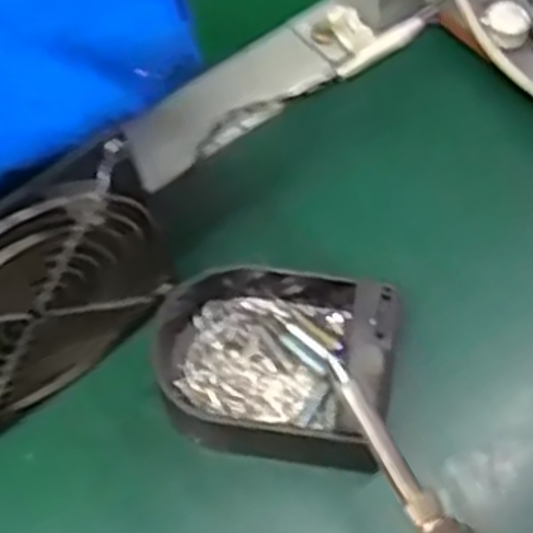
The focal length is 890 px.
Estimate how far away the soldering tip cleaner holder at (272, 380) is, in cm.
38.3
